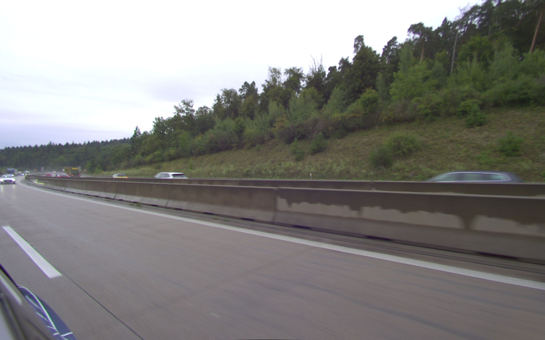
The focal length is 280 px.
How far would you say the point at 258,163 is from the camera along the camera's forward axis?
44105 mm

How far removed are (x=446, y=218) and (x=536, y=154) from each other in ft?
82.0

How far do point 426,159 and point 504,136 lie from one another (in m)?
6.53

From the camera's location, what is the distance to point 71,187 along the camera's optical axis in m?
23.5

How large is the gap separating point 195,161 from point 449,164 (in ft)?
154

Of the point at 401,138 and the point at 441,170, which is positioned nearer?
the point at 441,170

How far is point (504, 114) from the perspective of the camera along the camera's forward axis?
2854cm

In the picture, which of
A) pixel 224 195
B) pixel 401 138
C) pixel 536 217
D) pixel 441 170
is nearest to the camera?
pixel 536 217

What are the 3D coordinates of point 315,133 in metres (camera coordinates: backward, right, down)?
(-38.52, 6.44, -4.69)

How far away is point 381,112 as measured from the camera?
37.8 m

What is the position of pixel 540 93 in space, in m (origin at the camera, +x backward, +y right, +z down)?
(-27.41, 26.36, -7.07)

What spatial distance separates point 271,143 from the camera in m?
48.4

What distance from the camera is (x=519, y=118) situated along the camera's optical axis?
26992 mm

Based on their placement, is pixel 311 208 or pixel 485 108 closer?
pixel 311 208

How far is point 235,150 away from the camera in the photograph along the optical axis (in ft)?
175

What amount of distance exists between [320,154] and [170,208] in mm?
28462

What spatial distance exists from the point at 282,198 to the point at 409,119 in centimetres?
3228

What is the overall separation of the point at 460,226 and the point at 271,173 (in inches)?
1307

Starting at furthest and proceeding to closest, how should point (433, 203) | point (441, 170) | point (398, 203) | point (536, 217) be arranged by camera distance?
point (441, 170) > point (398, 203) > point (433, 203) > point (536, 217)

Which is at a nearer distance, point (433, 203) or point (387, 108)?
point (433, 203)

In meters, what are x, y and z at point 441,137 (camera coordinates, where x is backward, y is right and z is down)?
(-29.45, 17.99, -3.17)

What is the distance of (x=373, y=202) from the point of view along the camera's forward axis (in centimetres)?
632

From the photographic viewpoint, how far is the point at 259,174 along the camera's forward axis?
40897 millimetres
